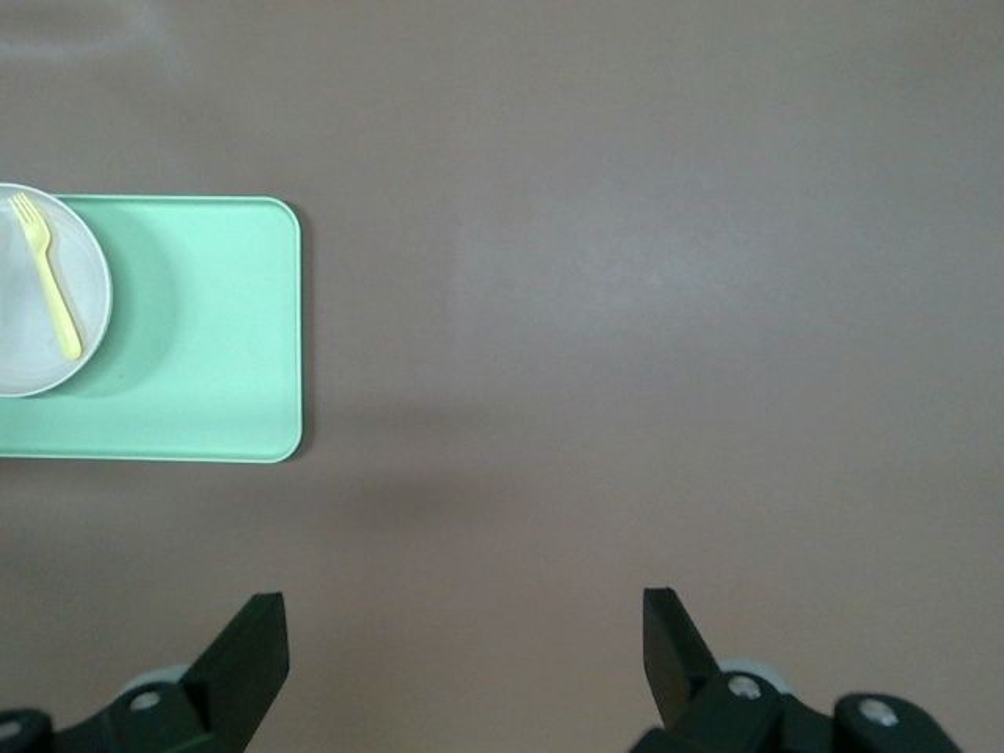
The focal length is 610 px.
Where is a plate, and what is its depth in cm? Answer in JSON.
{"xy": [24, 323], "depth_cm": 61.8}
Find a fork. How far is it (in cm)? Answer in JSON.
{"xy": [50, 283], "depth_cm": 60.9}
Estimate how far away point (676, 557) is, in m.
0.628
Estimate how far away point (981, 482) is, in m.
0.612
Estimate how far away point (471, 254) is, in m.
0.606
